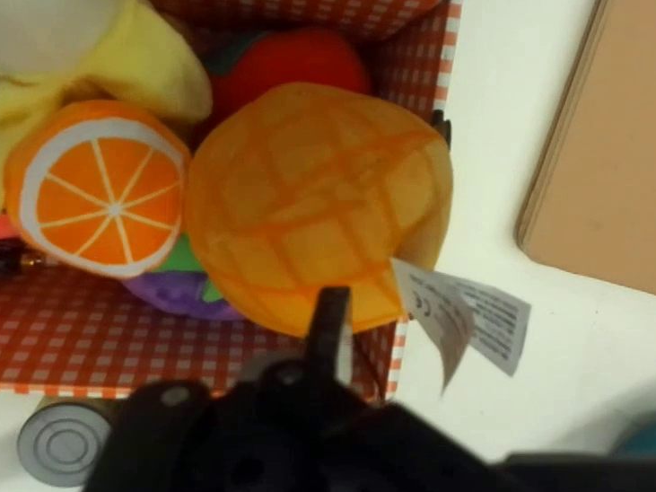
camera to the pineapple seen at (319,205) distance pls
approx. 0.180 metres
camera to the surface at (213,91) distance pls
approx. 0.269 metres
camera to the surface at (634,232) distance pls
approx. 0.374 metres
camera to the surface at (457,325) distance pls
approx. 0.167 metres
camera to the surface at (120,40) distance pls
approx. 0.219 metres
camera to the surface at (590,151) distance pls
approx. 0.357 metres
